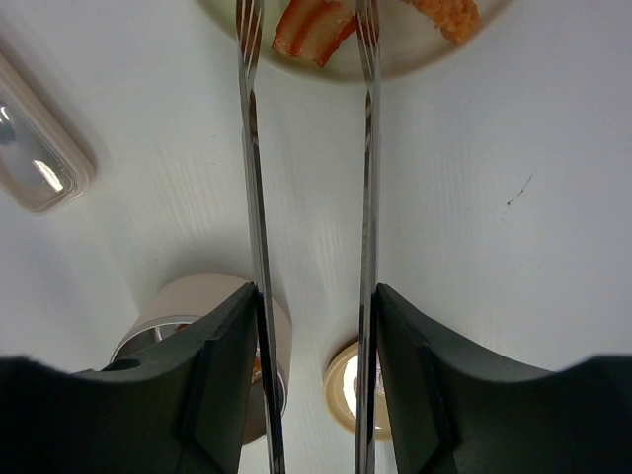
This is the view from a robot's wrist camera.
Checking: how far is the surface at (432, 457) from my camera right now? (in centimetres) A rough figure will do. Leave out the unit.

7

distance camera the surface at (578, 326)
(in centimetres) A rough figure will do. Leave out the unit.

30

how far away is the surface at (355, 323) from the camera in this shot
(in centimetres) A rough figure will do. Leave out the unit.

30

I'd like to know the distance between the surface at (432, 457) and the surface at (255, 101). (in centimetres) A rough figure will do. Leave out the unit.

21

Can you estimate how far the surface at (355, 323) is from the surface at (33, 276)? (in centimetres) A rough figure will do. Leave out the unit.

25

Which is nearer to us in this shot, the surface at (330, 386) or the surface at (255, 101)?

surface at (255, 101)

